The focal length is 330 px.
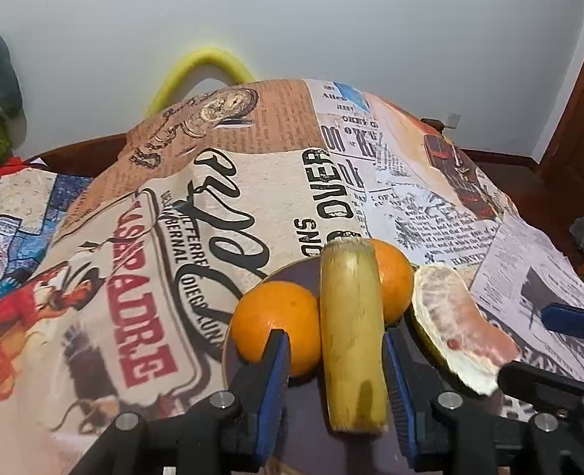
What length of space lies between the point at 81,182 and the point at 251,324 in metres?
0.746

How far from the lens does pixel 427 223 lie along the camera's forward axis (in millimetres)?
353

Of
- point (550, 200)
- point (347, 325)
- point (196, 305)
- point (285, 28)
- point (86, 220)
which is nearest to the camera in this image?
point (347, 325)

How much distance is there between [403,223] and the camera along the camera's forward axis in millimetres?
346

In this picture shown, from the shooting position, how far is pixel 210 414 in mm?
70

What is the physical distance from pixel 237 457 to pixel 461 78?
181.1 cm

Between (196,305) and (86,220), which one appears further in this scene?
(86,220)

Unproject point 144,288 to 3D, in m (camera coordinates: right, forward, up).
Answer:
(-0.118, 0.238, -0.038)

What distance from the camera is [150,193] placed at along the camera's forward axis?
37.4 centimetres

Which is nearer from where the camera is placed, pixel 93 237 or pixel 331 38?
pixel 93 237

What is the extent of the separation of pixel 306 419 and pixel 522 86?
209.9 centimetres

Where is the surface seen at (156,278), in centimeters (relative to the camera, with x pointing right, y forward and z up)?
(-11.1, 24.9, -3.1)

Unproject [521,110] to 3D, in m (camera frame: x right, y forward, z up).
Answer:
(1.397, 1.553, 0.838)

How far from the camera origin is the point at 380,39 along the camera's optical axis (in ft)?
3.939

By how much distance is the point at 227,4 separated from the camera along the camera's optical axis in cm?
100.0

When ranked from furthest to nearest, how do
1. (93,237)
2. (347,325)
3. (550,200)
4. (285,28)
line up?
(550,200) → (285,28) → (93,237) → (347,325)

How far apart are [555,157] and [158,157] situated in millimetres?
2301

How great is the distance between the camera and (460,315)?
0.679ft

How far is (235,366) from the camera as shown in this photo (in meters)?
0.189

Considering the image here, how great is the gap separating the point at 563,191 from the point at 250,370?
2341 mm

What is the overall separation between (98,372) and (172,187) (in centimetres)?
24.7

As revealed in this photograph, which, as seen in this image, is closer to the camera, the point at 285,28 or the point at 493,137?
the point at 285,28

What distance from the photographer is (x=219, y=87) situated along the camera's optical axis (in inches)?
48.47
